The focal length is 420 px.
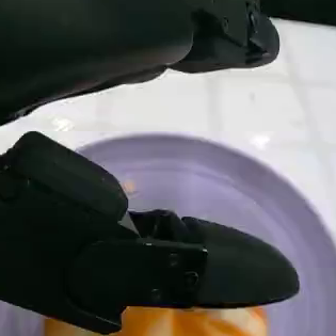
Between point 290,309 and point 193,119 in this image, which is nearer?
point 290,309

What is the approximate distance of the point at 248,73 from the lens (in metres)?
0.397

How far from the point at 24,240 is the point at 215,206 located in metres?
0.198

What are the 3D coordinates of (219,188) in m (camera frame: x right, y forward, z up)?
(0.035, 0.282, -0.014)

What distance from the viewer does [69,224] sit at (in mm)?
91

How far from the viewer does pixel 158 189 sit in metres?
0.280

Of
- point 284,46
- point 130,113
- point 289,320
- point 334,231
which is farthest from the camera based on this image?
point 284,46

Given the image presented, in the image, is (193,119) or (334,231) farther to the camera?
(193,119)

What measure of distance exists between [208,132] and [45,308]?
0.255 m

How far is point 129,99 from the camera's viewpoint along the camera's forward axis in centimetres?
35.0

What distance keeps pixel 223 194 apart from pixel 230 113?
0.323ft

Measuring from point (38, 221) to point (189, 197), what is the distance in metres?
0.195

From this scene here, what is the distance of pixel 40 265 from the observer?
9.1 centimetres

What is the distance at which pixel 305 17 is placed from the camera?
648 mm

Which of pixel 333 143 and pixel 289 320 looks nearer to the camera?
pixel 289 320

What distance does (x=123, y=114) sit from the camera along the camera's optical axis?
0.337 meters

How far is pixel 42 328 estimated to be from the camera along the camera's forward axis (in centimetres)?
21.5

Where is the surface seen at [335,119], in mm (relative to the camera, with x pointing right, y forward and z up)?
(150, 367, 43)

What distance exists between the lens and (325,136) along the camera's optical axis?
1.146ft

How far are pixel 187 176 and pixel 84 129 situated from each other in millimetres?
90

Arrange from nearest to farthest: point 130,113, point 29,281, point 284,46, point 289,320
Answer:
point 29,281 < point 289,320 < point 130,113 < point 284,46

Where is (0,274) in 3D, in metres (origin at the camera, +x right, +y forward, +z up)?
(-0.034, 0.089, -0.022)

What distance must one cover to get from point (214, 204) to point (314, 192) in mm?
83
